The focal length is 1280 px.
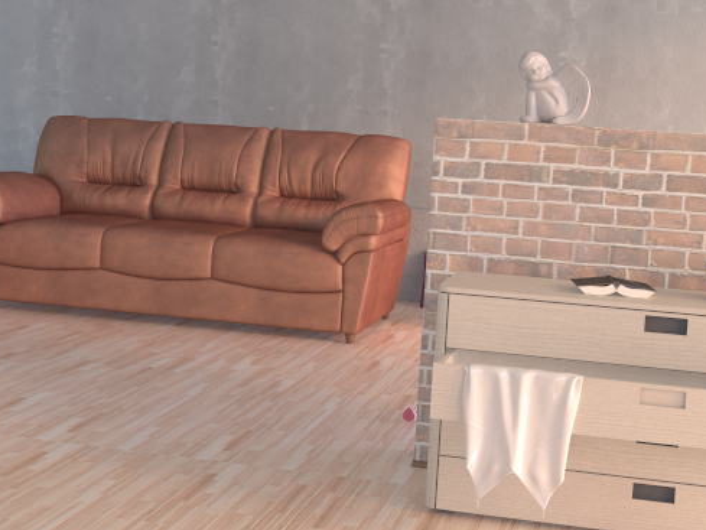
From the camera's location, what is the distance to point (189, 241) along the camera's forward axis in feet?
19.8

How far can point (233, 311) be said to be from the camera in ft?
19.8

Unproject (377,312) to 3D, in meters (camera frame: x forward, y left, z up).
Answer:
(6.28, -0.12, -0.23)

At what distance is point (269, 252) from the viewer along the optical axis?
5.95m

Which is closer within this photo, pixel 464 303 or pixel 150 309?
pixel 464 303

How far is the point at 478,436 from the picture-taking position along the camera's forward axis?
10.4ft

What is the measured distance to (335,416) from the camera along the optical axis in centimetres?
450

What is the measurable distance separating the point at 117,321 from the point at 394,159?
1620mm

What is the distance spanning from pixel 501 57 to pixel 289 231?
185 cm

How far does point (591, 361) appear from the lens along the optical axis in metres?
3.33

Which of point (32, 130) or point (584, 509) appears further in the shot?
point (32, 130)

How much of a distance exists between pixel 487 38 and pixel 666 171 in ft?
12.6

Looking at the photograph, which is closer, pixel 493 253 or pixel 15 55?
pixel 493 253

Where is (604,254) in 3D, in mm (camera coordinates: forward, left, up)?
(3734, -732, 30)

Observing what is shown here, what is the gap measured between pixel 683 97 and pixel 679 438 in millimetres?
4419

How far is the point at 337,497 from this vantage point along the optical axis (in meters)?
3.56

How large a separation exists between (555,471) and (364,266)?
9.15 feet

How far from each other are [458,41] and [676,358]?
441 centimetres

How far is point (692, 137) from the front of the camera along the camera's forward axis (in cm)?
364

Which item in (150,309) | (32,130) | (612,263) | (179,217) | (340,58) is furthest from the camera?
(32,130)

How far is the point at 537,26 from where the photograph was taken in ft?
23.9

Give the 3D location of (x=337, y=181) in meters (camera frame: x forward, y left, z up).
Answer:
(6.57, 0.08, 0.43)

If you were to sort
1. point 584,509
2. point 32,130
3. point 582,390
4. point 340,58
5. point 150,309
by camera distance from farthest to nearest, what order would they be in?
point 32,130
point 340,58
point 150,309
point 584,509
point 582,390
